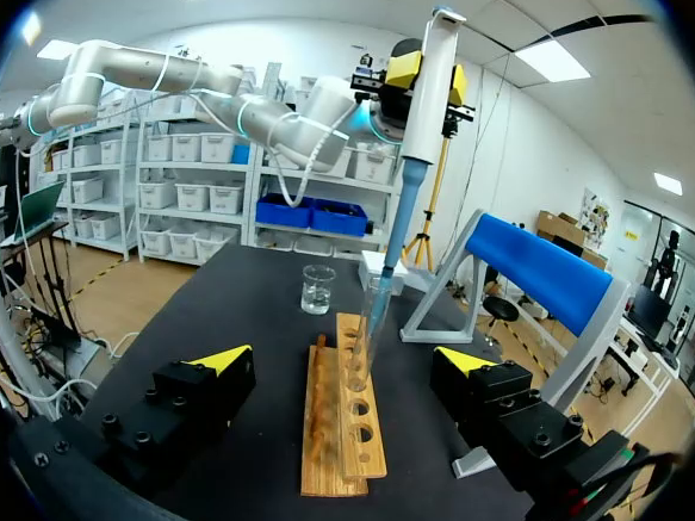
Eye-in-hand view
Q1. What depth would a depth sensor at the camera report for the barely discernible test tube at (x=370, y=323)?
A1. 0.20 meters

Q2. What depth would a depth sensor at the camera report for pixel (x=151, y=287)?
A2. 1.57 meters

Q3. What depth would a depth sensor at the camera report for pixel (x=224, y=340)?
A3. 0.37 meters

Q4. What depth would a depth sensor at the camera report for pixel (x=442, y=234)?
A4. 2.57 meters

